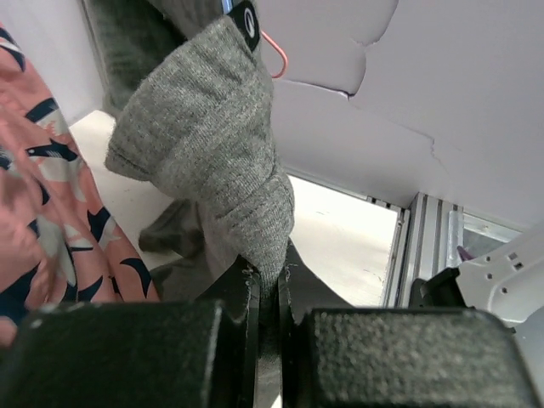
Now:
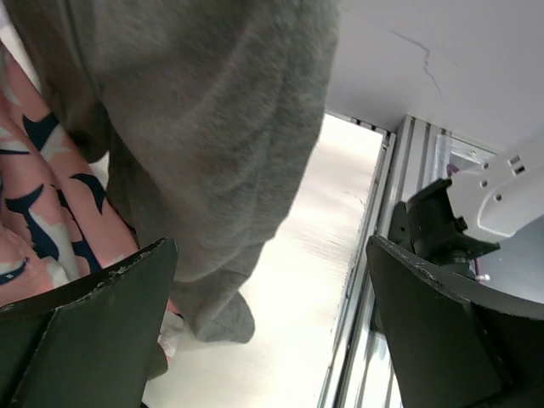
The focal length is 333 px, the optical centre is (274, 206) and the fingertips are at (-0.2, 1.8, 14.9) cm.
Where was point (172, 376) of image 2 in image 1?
out of view
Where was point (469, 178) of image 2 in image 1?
[475, 269]
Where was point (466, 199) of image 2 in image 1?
[474, 289]
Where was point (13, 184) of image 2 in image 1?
[80, 277]
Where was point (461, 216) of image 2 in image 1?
[473, 305]
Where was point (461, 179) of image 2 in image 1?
[467, 270]
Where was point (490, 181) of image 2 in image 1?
[494, 274]
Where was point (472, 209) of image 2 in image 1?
[481, 300]
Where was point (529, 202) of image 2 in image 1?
[533, 295]
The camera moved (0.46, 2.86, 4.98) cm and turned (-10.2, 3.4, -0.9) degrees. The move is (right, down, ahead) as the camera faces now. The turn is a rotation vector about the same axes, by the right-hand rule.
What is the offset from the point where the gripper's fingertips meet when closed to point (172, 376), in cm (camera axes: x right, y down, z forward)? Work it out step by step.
In image 1: out of view, so can't triangulate
Depth ≈ 34.0 cm
Right of the camera ≈ -10.5 cm
Down from the camera ≈ 17.5 cm
From the fingertips = (right, down, depth) - fingertips = (-10.5, 17.5, 34.0) - (-0.2, 1.8, 14.9) = (-10.3, 15.7, 19.1) cm
Between the fingers? no
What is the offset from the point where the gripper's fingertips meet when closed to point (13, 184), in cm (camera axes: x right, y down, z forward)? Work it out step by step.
In image 1: (80, 277)
Lens distortion: small
Corrected for the turn = (80, 277) rotated by (10.2, -3.4, 0.9) degrees = (56, 215)
Shift in x = 56 - 13 = 43 px
Pixels from centre = 56 - 274 = -218 px
Depth = (focal length * move right - pixels from centre * move ahead) / shift = (333 * 0.46 - (-218) * 4.98) / 43 = (153.18 - (-1085.64)) / 43 = 1238.82 / 43 = 28.8 cm
Right of the camera ≈ -22.9 cm
Down from the camera ≈ -2.0 cm
From the fingertips = (right, down, depth) - fingertips = (-22.9, -2.0, 28.8) - (-0.2, 1.8, 14.9) = (-22.7, -3.8, 13.9) cm
Between the fingers? no
